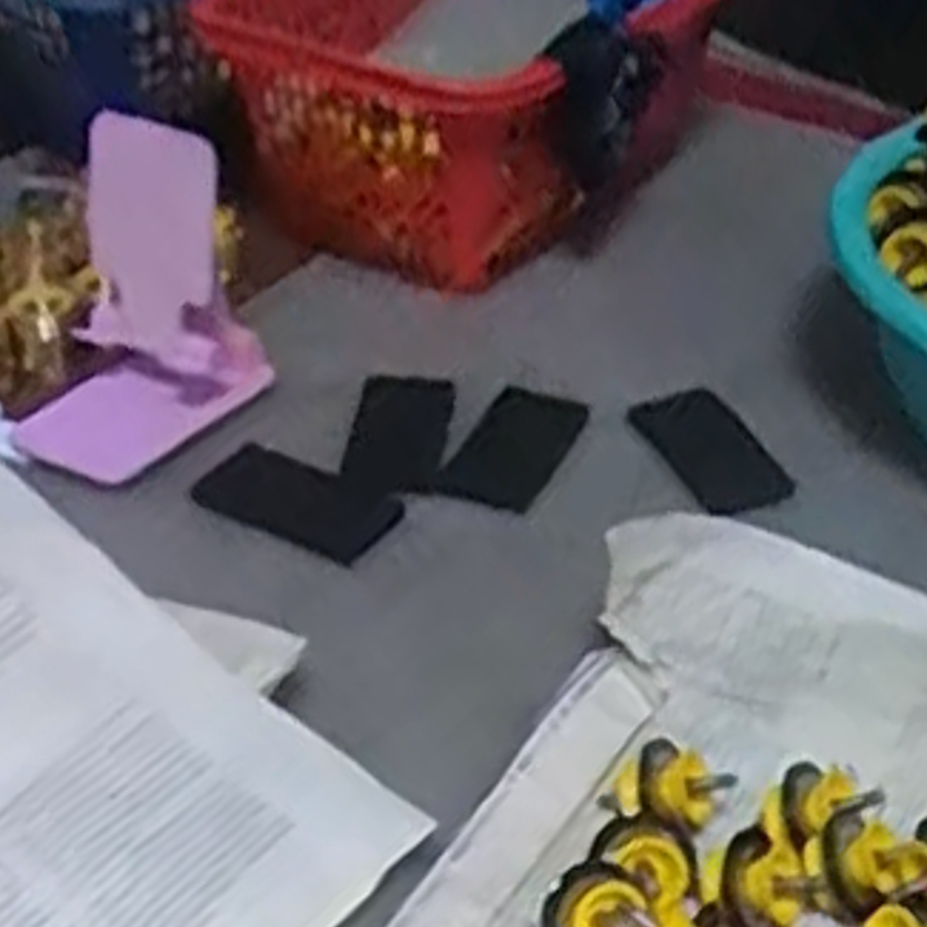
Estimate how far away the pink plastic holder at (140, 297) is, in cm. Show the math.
Opposite edges: (186, 131), (96, 485)
True span ~ 15.0 cm
Apparent span = sqrt((186 - 96)**2 + (485 - 131)**2) = 365 px
Focal length ~ 1640 px
Distance = focal length * true span / apparent span = 1640 * 15.0 / 365 = 67.4 cm
